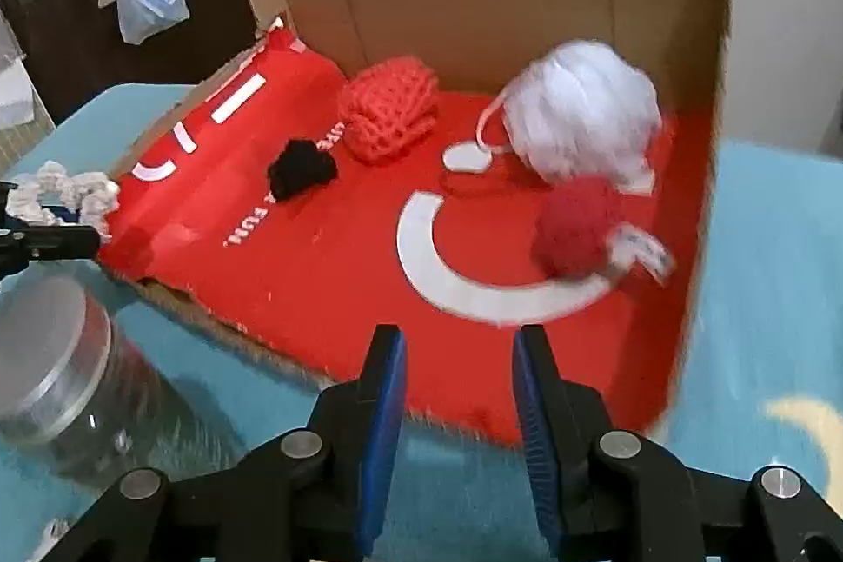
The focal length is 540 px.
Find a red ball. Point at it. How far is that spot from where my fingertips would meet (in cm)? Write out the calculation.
Where the fingertips would meet: pixel (459, 353), depth ≈ 12.9 cm
Red ball: pixel (578, 217), depth ≈ 24.6 cm
Ahead = object depth − fingertip depth = 24.6 − 12.9 = 11.7 cm
Right of the fingertips ≈ 5.6 cm
Down from the fingertips ≈ -3.1 cm
Distance = √(ahead² + right² + down²) = √(11.7² + 5.6² + (-3.1)²) = 13.3 cm
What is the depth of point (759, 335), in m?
0.21
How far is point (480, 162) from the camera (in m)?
0.34
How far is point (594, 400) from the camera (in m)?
0.09
